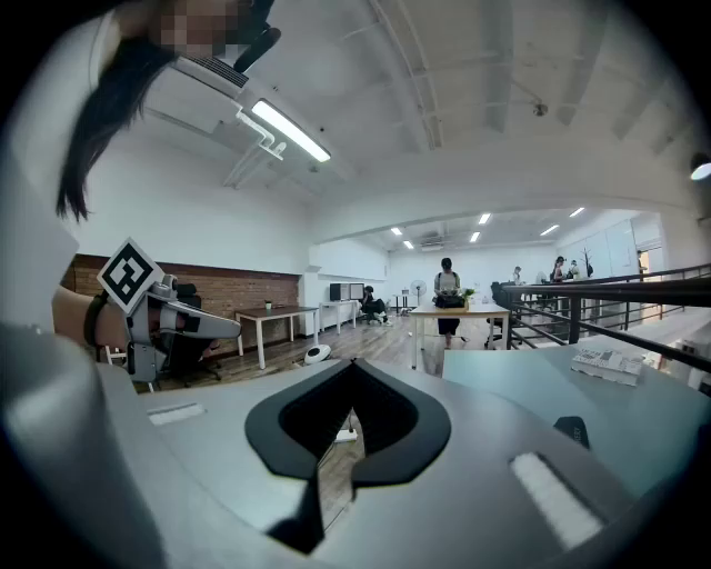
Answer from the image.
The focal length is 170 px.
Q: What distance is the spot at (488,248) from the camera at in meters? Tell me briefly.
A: About 4.97 meters.
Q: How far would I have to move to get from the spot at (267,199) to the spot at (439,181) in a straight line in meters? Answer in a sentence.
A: I get 3.03 meters.
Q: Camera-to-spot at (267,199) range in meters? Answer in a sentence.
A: It's 2.78 meters away.
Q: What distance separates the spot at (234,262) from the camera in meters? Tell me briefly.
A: Somewhere near 2.32 meters.
